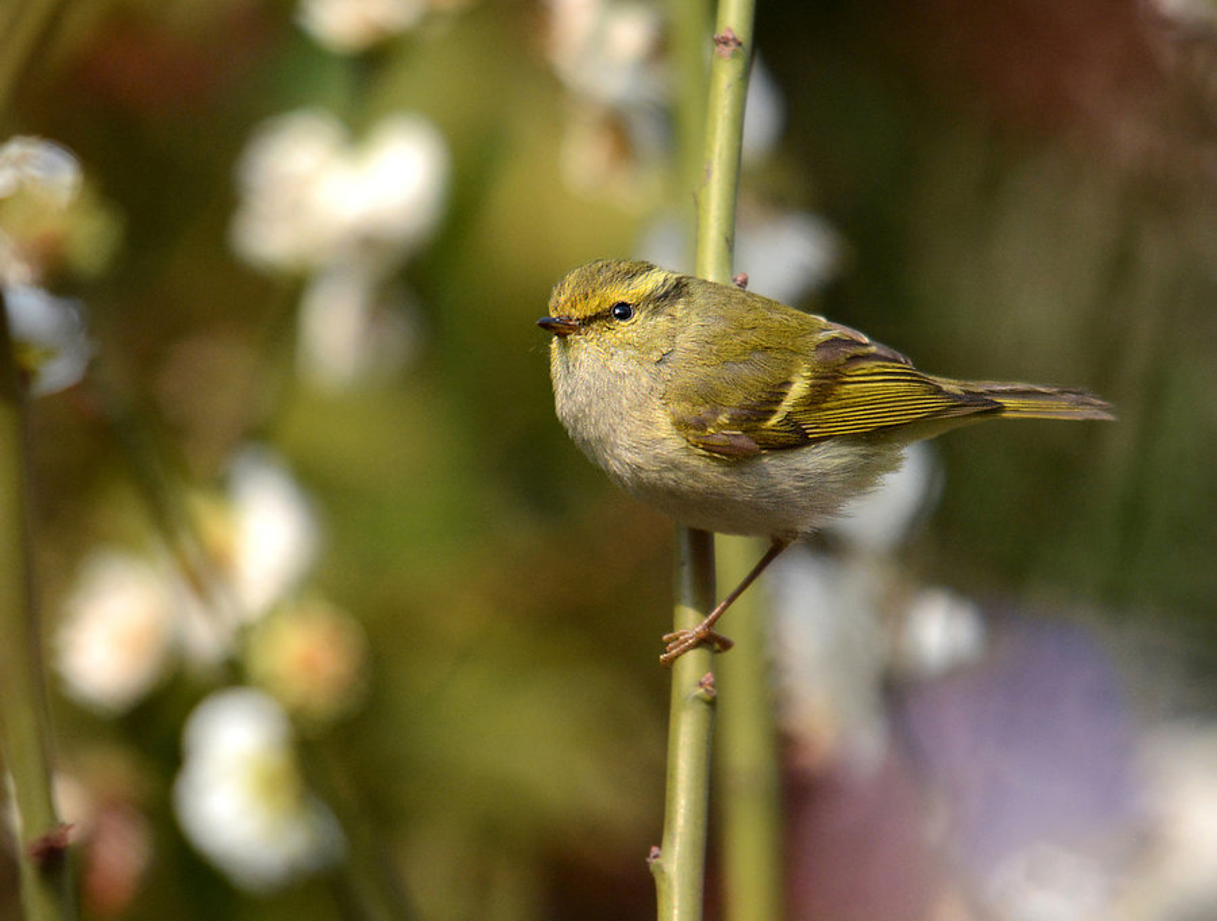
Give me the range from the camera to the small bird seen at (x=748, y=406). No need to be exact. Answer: 29 centimetres
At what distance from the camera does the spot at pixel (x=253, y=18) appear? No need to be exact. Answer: 42 centimetres
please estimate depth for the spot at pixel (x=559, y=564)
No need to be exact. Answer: 39 centimetres
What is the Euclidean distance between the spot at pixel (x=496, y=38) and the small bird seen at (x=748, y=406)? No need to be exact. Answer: 17 centimetres
